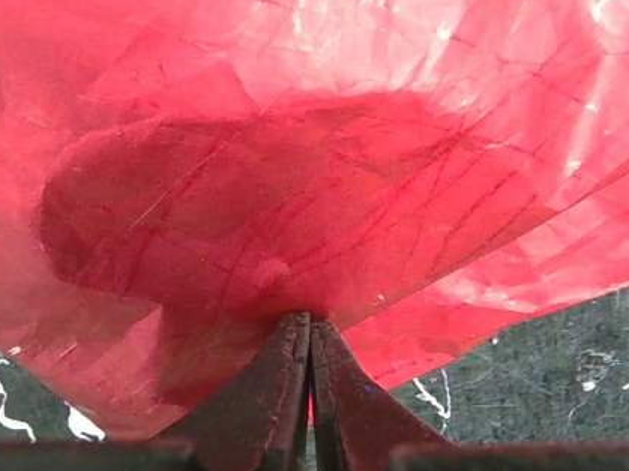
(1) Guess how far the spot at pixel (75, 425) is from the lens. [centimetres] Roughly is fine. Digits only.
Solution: 16
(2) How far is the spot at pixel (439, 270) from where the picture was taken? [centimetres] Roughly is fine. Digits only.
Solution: 14
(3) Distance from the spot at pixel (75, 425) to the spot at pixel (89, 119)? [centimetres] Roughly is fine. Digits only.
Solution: 9
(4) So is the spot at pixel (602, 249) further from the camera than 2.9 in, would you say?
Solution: Yes
